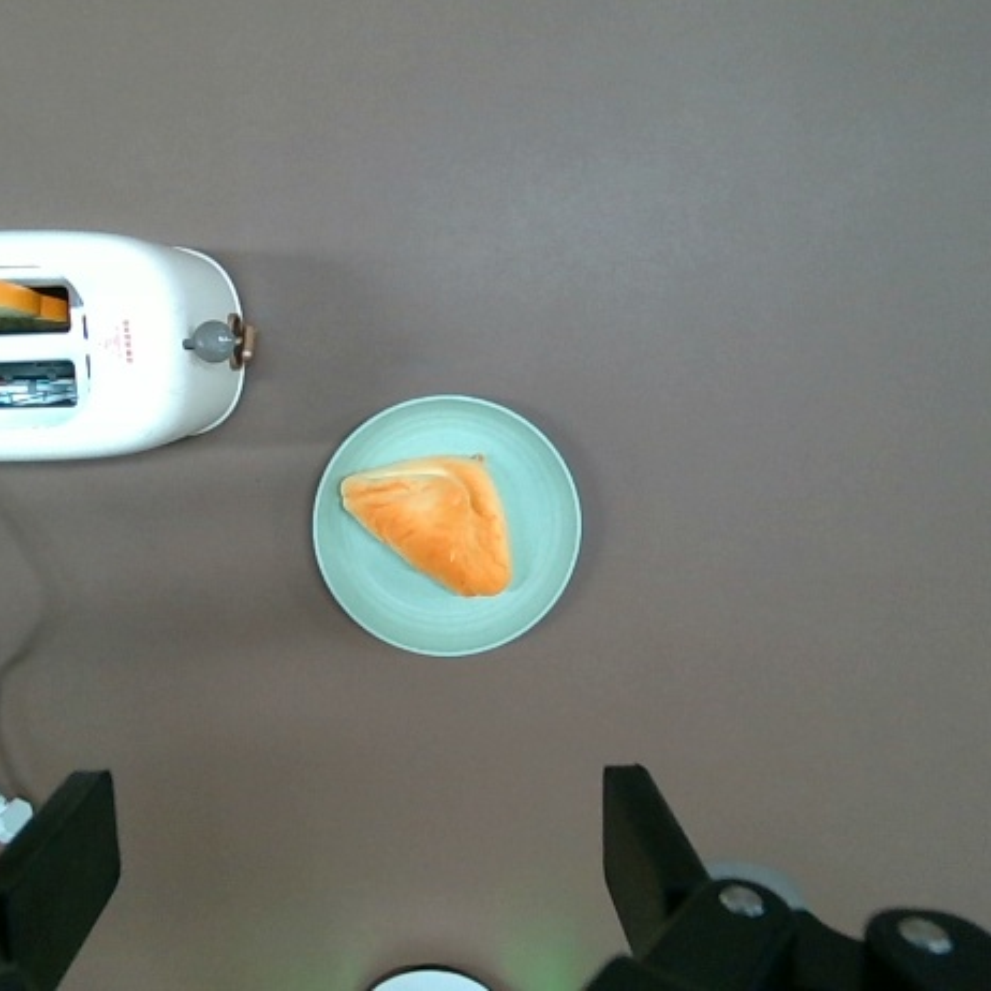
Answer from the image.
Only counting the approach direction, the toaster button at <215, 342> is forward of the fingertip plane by 33 centimetres.
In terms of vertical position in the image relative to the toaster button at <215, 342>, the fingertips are further down.
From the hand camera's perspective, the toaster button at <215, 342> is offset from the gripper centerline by 9 centimetres up.
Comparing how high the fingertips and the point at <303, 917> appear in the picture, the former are higher.
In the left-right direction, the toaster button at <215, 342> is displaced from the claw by 11 centimetres to the left.
